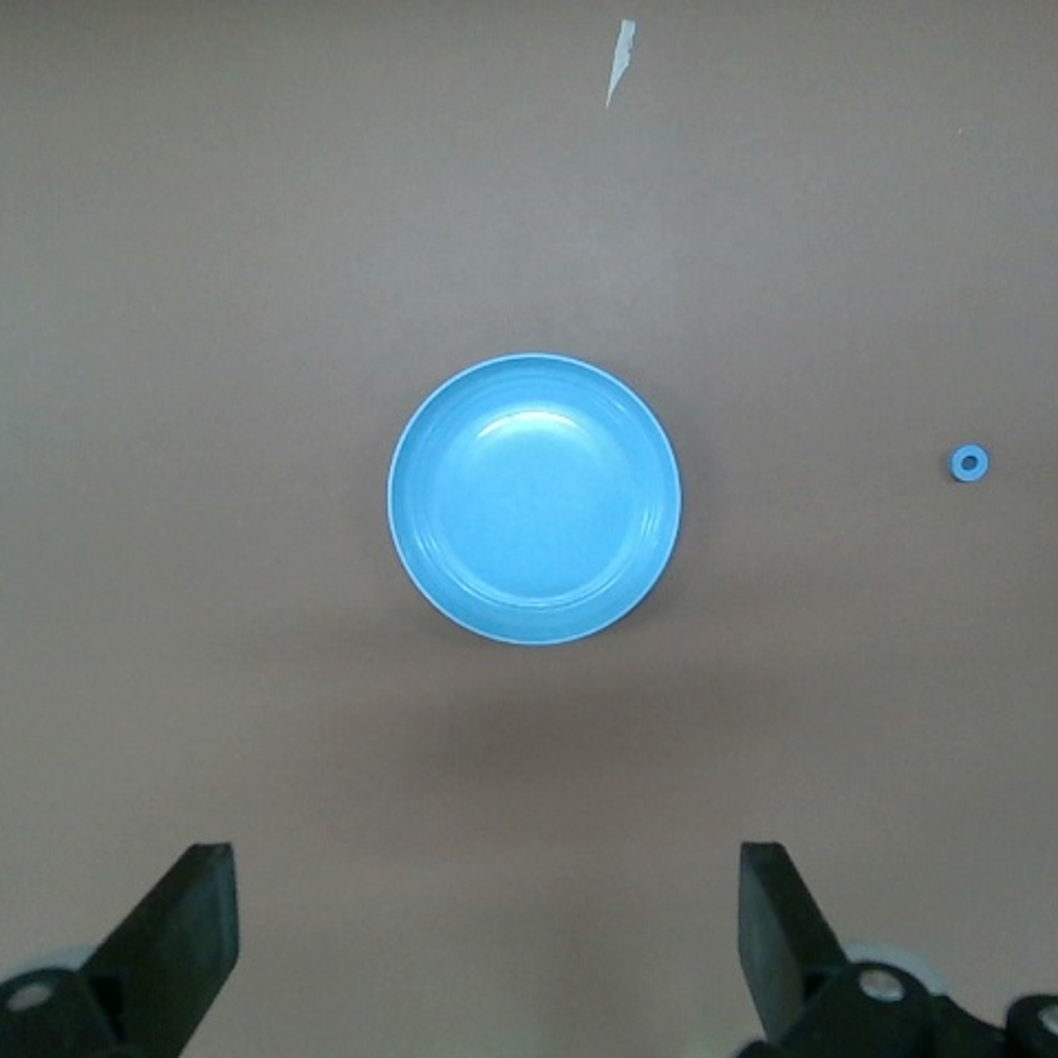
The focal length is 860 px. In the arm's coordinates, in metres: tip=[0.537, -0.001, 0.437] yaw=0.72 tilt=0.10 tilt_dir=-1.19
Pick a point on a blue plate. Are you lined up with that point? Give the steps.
Blue plate: pixel (534, 479)
Going straight down, the gripper lands at: (551, 513)
Offset right in the picture: about -0.011 m
Offset up in the picture: about 0.023 m
Picture right, in the arm's axes = (cos(yaw), sin(yaw)) = (cos(0.72), sin(0.72)) = (0.752, 0.659)
Picture up, in the arm's axes = (-sin(yaw), cos(yaw)) = (-0.659, 0.752)
Move = offset right * picture right + offset up * picture up = -0.011 * (0.752, 0.659) + 0.023 * (-0.659, 0.752) = (-0.023, 0.010) m
Goal = tip + move = (0.537, -0.001) + (-0.023, 0.010) = (0.514, 0.009) m
Distance to move = sqrt((-0.023)^2 + 0.010^2) = 0.025 m
Lined up (within 0.02 m)? 0.025 >= 0.02, so no
